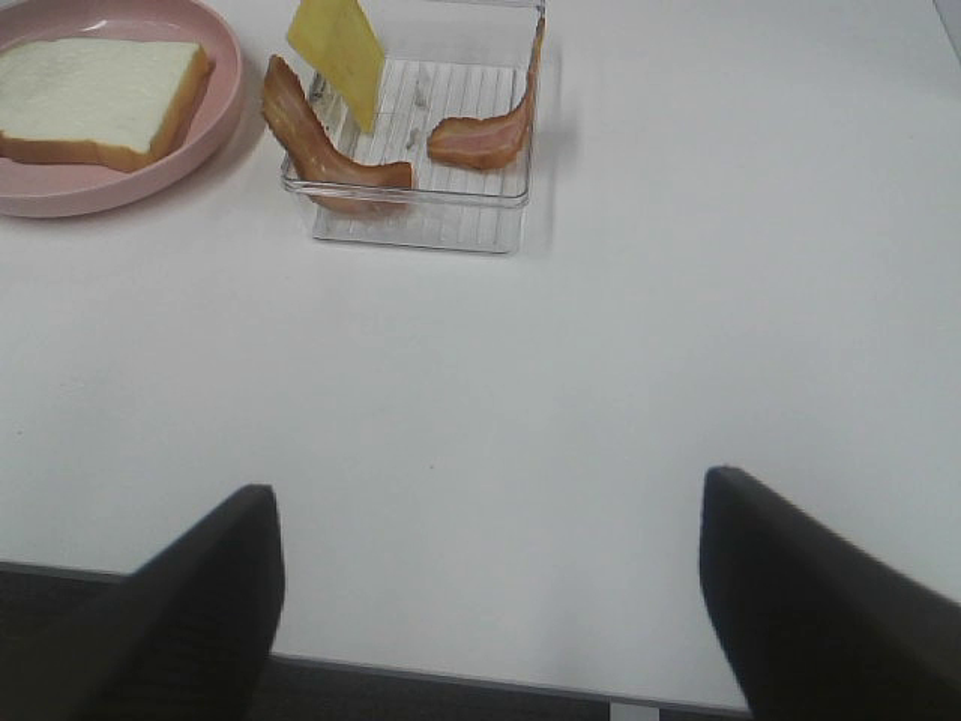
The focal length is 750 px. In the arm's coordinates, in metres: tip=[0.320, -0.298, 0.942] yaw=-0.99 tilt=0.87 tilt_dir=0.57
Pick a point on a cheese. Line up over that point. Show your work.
Cheese: pixel (332, 36)
Spot straight below the gripper: (463, 662)
Gap right in the image ~ -0.080 m
Gap up in the image ~ 0.342 m
Image right, in the arm's axes = (cos(yaw), sin(yaw)) = (cos(-0.99), sin(-0.99)) = (0.549, -0.836)
Image up, in the arm's axes = (-sin(yaw), cos(yaw)) = (0.836, 0.549)
Move = gap right * image right + gap up * image up = -0.080 * (0.549, -0.836) + 0.342 * (0.836, 0.549) = (0.242, 0.255) m
Target = tip + move = (0.320, -0.298) + (0.242, 0.255) = (0.562, -0.043) m
Length of the move = sqrt(0.242**2 + 0.255**2) = 0.352 m
Lined up already (within 0.02 m)? 0.352 >= 0.02, so no
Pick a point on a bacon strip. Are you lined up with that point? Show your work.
Bacon strip: pixel (478, 143)
Spot straight below the gripper: (463, 662)
Gap right in the image ~ 0.008 m
Gap up in the image ~ 0.291 m
Image right, in the arm's axes = (cos(yaw), sin(yaw)) = (cos(-0.99), sin(-0.99)) = (0.549, -0.836)
Image up, in the arm's axes = (-sin(yaw), cos(yaw)) = (0.836, 0.549)
Move = gap right * image right + gap up * image up = 0.008 * (0.549, -0.836) + 0.291 * (0.836, 0.549) = (0.248, 0.153) m
Target = tip + move = (0.320, -0.298) + (0.248, 0.153) = (0.568, -0.145) m
Length of the move = sqrt(0.248**2 + 0.153**2) = 0.291 m
Lined up (within 0.02 m)? 0.291 >= 0.02, so no
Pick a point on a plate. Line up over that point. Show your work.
Plate: pixel (35, 191)
Spot straight below the gripper: (463, 662)
Gap right in the image ~ -0.251 m
Gap up in the image ~ 0.257 m
Image right, in the arm's axes = (cos(yaw), sin(yaw)) = (cos(-0.99), sin(-0.99)) = (0.549, -0.836)
Image up, in the arm's axes = (-sin(yaw), cos(yaw)) = (0.836, 0.549)
Move = gap right * image right + gap up * image up = -0.251 * (0.549, -0.836) + 0.257 * (0.836, 0.549) = (0.077, 0.351) m
Target = tip + move = (0.320, -0.298) + (0.077, 0.351) = (0.397, 0.053) m
Length of the move = sqrt(0.077**2 + 0.351**2) = 0.359 m
Lined up already (within 0.02 m)? 0.359 >= 0.02, so no
